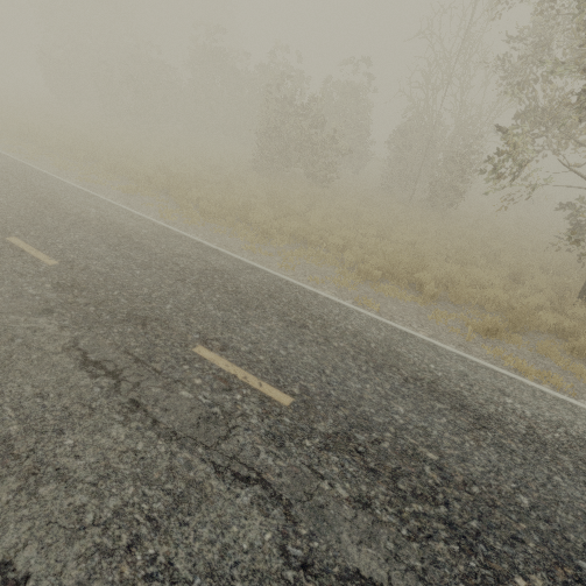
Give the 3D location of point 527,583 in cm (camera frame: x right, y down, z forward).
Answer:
(210, 261, 335)

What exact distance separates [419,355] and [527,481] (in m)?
2.53

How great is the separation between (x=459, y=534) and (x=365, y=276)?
704 cm

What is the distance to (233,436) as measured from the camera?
4114mm

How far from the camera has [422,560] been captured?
333 cm

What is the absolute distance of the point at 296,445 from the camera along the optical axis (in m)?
4.18

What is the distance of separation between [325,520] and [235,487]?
904 mm

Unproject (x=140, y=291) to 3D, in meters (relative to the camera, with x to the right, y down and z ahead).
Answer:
(-2.69, -0.02, 6.46)

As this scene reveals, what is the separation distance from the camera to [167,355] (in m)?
5.09

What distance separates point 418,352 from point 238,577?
484cm

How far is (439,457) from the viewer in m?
4.49

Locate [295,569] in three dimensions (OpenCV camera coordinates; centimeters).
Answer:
(1, 230, 305)

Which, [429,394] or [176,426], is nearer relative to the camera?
[176,426]

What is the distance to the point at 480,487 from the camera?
4209 mm

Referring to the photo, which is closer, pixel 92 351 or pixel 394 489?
pixel 394 489

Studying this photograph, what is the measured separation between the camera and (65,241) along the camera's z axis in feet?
25.1

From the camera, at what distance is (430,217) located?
18.7 meters

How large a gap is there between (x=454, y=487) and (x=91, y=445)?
3.90m

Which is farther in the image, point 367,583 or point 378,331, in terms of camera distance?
point 378,331

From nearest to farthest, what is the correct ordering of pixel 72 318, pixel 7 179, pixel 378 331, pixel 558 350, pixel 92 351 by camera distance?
pixel 92 351 → pixel 72 318 → pixel 378 331 → pixel 558 350 → pixel 7 179

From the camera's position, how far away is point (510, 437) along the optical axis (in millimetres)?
5122

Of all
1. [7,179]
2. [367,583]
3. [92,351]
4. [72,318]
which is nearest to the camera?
[367,583]

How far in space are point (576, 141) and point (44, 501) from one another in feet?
45.1
